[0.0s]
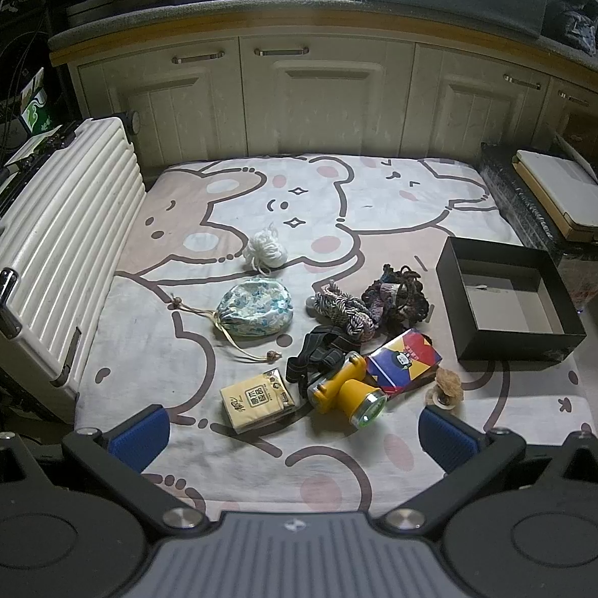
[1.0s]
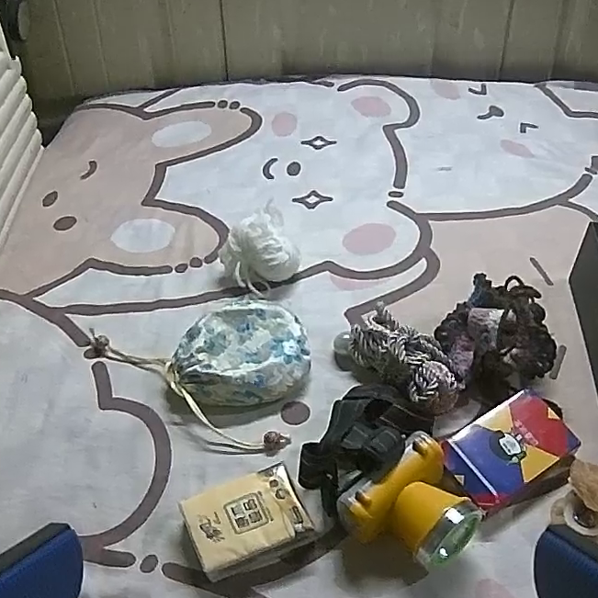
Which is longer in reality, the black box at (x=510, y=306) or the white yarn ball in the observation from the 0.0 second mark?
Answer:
the black box
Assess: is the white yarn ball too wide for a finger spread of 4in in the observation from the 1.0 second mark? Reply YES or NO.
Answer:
NO
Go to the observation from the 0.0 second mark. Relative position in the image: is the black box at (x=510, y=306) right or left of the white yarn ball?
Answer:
right
